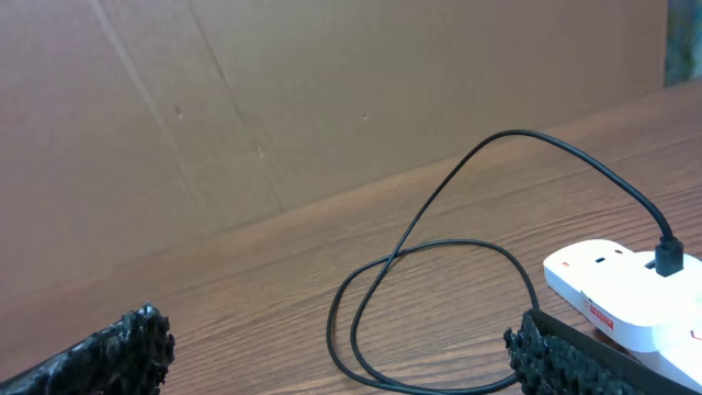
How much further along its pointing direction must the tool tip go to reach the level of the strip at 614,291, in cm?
Approx. 11 centimetres.
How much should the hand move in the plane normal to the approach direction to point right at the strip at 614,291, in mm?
You'd move 171 millimetres to the right and 79 millimetres down.
